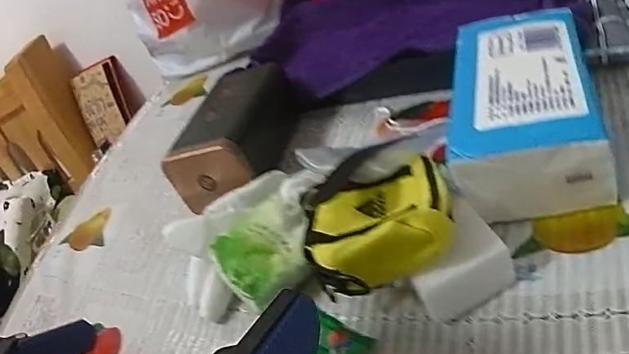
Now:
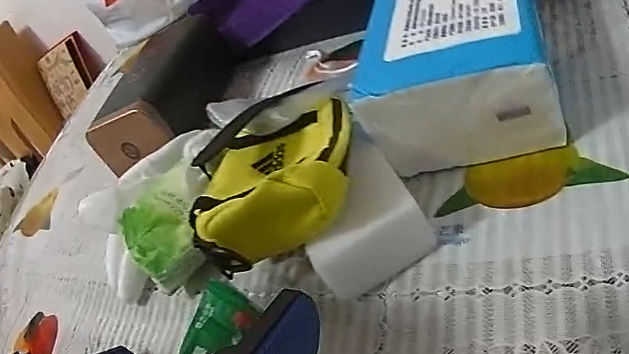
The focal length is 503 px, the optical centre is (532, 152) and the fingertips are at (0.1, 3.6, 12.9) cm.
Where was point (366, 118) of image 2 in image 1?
[459, 175]
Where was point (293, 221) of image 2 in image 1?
[409, 257]
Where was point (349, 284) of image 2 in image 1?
[445, 310]
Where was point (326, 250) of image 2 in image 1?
[428, 281]
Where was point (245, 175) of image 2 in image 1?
[350, 216]
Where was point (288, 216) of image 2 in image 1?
[405, 252]
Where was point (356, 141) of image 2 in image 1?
[451, 194]
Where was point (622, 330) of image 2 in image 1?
out of view
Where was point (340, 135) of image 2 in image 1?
[439, 188]
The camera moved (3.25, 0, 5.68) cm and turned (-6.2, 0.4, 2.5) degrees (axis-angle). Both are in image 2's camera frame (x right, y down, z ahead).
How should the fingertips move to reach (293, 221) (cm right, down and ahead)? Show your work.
Match in image 1: (409, 257)
Lens distortion: too large to triangulate
Depth ≈ 17.0 cm
Right of the camera ≈ -8.8 cm
Down from the camera ≈ 2.6 cm
From the fingertips = (right, down, depth) - fingertips = (-8.8, 2.6, 17.0) - (0.1, 3.6, 12.9) = (-8.9, -1.0, 4.1) cm
Would the fingertips close on that exact spot? no
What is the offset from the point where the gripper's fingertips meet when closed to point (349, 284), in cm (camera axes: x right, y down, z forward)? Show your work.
Match in image 1: (445, 310)
Lens distortion: too large to triangulate
Depth ≈ 19.3 cm
Right of the camera ≈ -7.5 cm
Down from the camera ≈ 5.5 cm
From the fingertips = (right, down, depth) - fingertips = (-7.5, 5.5, 19.3) - (0.1, 3.6, 12.9) = (-7.6, 1.9, 6.4) cm
Would the fingertips close on that exact spot? no
